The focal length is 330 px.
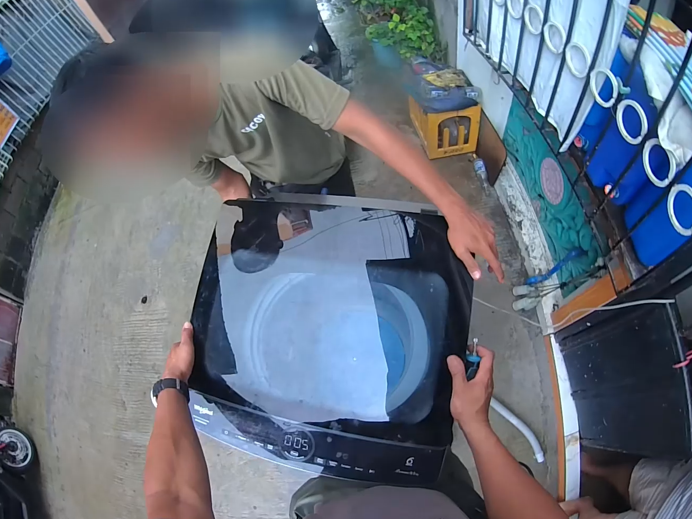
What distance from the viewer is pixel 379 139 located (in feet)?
1.72

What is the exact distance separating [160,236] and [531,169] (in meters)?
2.18

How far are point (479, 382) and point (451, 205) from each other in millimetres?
295

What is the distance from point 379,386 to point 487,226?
329mm

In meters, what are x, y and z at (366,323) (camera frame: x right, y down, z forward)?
(0.036, 0.108, 0.545)

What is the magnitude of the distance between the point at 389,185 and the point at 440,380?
1350mm

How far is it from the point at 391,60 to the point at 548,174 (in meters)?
1.27

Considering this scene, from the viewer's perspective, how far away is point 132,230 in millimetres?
1964

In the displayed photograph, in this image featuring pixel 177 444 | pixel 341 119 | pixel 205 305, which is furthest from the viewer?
pixel 205 305

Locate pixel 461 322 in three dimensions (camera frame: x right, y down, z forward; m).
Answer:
(0.196, 0.106, 0.524)

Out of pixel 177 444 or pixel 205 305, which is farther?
pixel 205 305

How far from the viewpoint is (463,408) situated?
45.2cm

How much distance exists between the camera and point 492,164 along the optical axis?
1518mm

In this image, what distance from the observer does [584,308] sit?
37.01 inches

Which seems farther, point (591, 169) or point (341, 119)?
point (591, 169)

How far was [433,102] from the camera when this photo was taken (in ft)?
4.47

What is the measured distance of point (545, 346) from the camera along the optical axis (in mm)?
1195

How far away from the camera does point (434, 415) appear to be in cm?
47.8

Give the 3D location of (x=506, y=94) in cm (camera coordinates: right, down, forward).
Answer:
(82.2, -82.5, 135.0)

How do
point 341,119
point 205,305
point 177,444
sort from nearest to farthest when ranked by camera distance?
point 177,444, point 341,119, point 205,305

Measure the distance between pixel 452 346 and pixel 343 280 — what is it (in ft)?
0.73

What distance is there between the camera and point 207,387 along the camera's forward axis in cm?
56.5

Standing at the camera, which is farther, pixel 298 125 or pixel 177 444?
pixel 298 125
